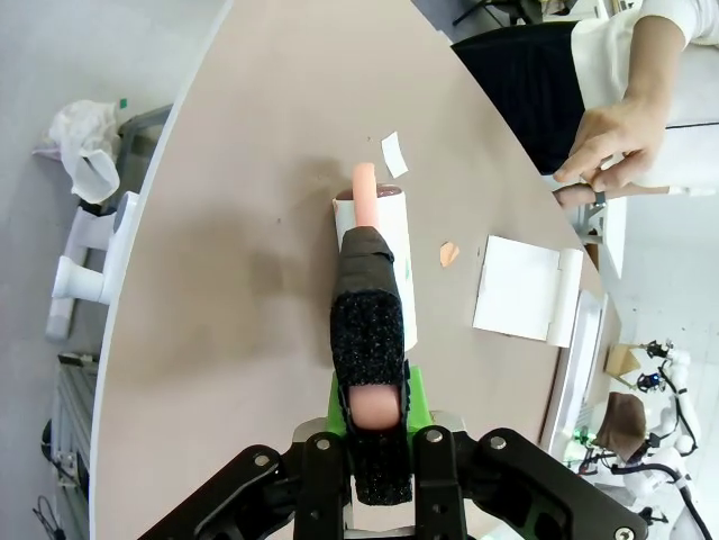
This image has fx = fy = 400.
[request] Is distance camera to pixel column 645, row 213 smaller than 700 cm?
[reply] yep
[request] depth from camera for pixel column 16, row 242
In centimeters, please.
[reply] approximately 62.5 cm
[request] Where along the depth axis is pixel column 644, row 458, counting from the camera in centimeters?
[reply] approximately 88.4 cm
